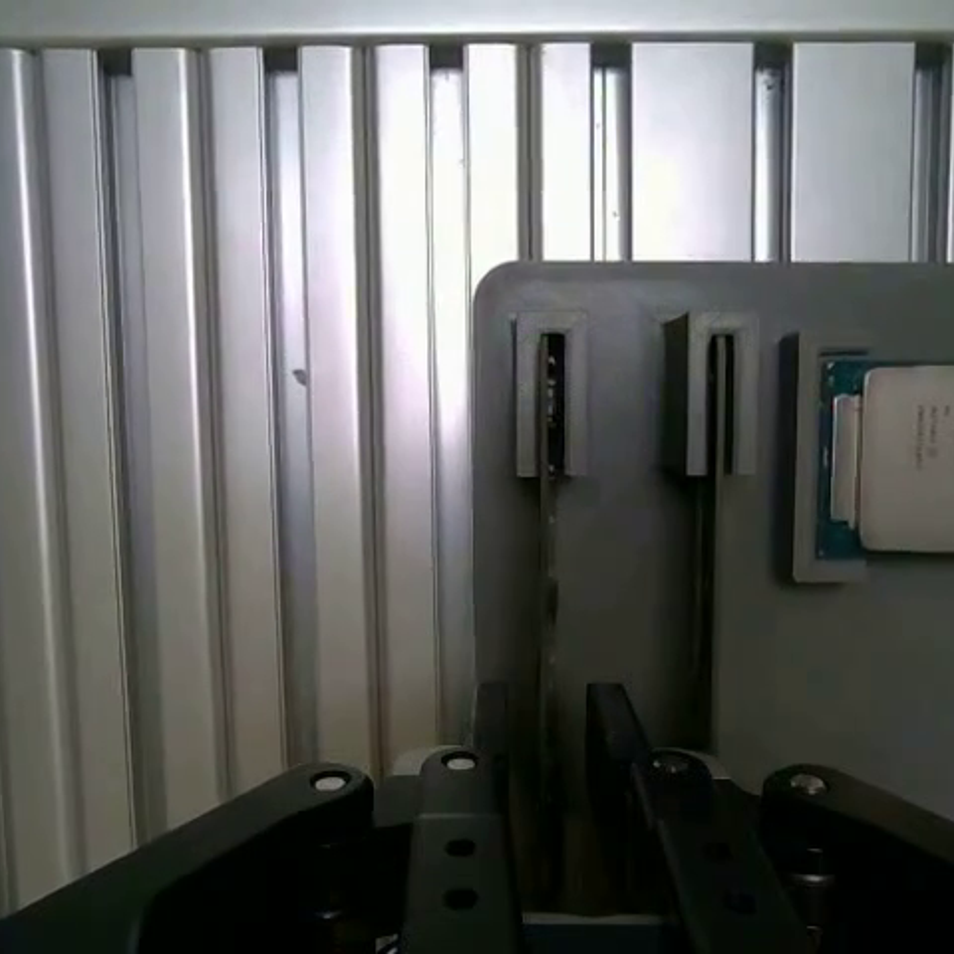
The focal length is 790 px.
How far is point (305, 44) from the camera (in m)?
0.191
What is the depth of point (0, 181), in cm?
19.1
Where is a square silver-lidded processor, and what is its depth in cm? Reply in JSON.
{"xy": [941, 426], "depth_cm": 17.5}
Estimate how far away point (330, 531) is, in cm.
19.9
